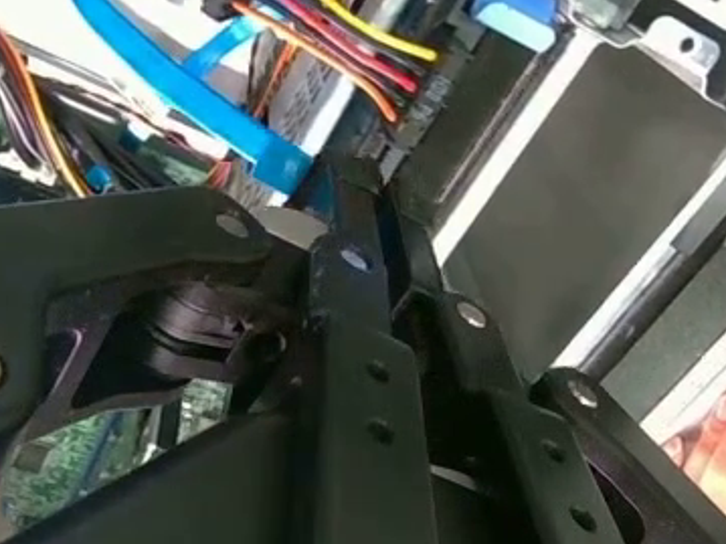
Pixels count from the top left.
How much distance separates the camera from the point at (227, 486)? I need it in mm. Digits only.
75
Need the closer of the point at (514, 330) and the point at (308, 302) to the camera.
point at (308, 302)
Give the 3D distance separating the point at (514, 330) and the point at (346, 174). I need it in mm. Digits only.
126
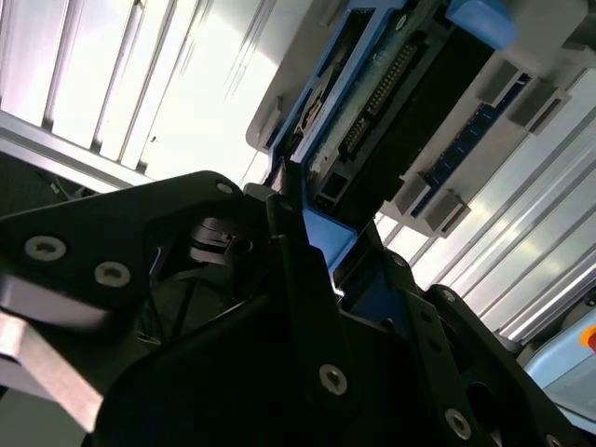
How much distance separates the camera from the point at (251, 237)? I need it in mm. Digits only.
109
Need the closer of the point at (281, 235) and the point at (370, 110) to the camera.
point at (281, 235)
Give the 3D distance separating the point at (251, 237) and the point at (370, 110). I need it in mm. Digits only.
56
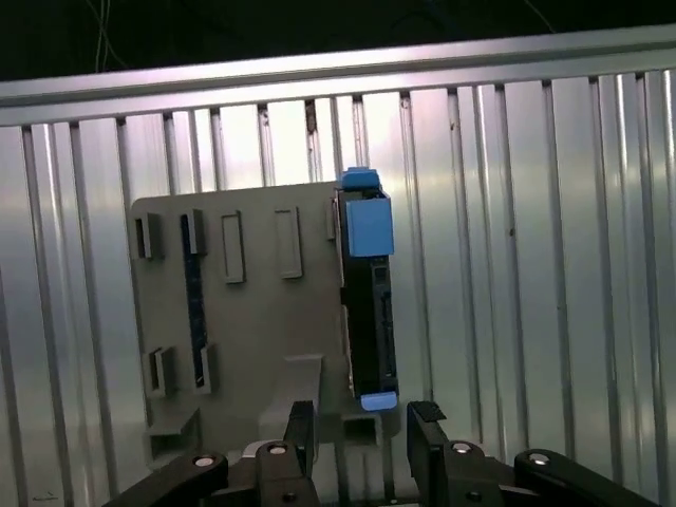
How much distance separates the camera from the point at (565, 402)? I need it in mm. Digits only.
363
Give the 3D distance separating the point at (357, 32) and the point at (155, 397). I need it in mm. Digits only.
1130
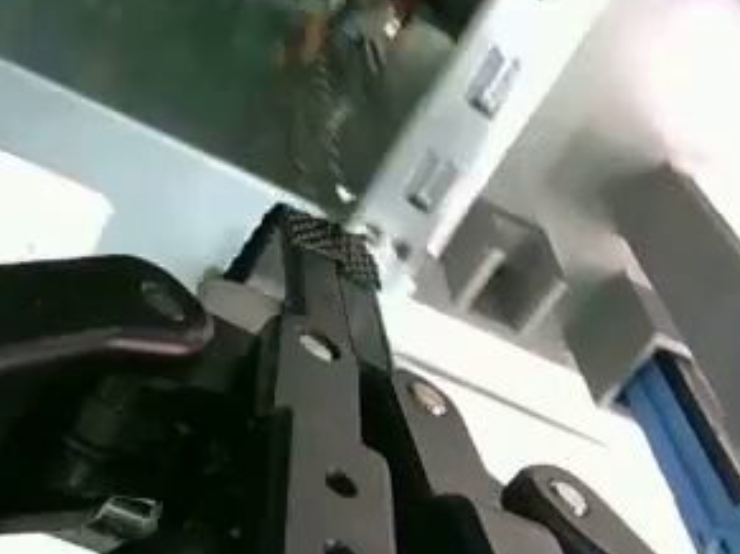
How much distance separates the camera from the point at (130, 377)? I need it in mm. Digits only.
103
Give the 3D distance separating the point at (558, 331) and the point at (436, 214). I need it in mm. Digits only.
228
